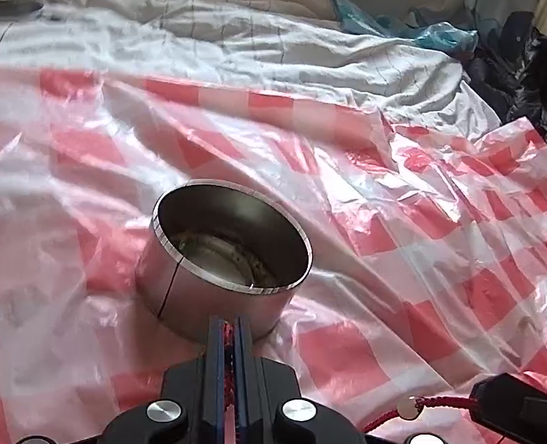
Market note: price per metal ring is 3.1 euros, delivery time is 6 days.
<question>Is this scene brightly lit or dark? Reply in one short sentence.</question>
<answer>The scene is brightly lit, with shiny highlights.</answer>
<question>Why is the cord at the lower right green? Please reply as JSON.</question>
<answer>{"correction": "The cord at the lower right is red, not green."}</answer>
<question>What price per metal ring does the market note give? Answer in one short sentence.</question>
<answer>The price is 3.1 euros per metal ring.</answer>
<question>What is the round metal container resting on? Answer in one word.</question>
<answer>Sheet</answer>
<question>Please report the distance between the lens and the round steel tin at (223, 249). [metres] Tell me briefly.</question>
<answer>It's about 0.284 m away.</answer>
